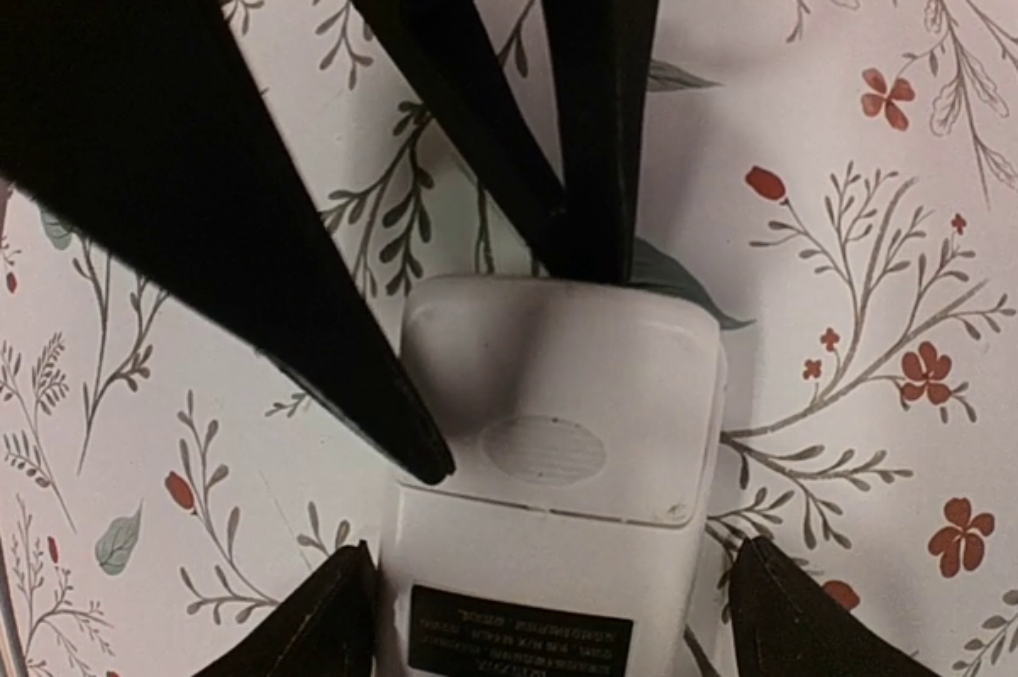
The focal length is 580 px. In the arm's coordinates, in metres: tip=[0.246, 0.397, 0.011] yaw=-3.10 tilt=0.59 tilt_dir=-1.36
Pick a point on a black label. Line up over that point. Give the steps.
Black label: at (476, 640)
Going straight down, the gripper lands at: (551, 575)
Gap right in the picture ≈ -0.011 m
Gap up in the picture ≈ -0.009 m
Picture right, in the arm's axes = (cos(yaw), sin(yaw)) = (cos(-3.10), sin(-3.10)) = (-0.999, -0.042)
Picture up, in the arm's axes = (-sin(yaw), cos(yaw)) = (0.042, -0.999)
Move = gap right × picture right + gap up × picture up = -0.011 × (-0.999, -0.042) + (-0.009) × (0.042, -0.999) = (0.011, 0.009) m
Goal = tip + move = (0.246, 0.397) + (0.011, 0.009) = (0.257, 0.406) m
Length of the move = √(0.011² + 0.009²) = 0.014 m
Lined up already (within 0.02 m)? 0.014 < 0.02, so yes
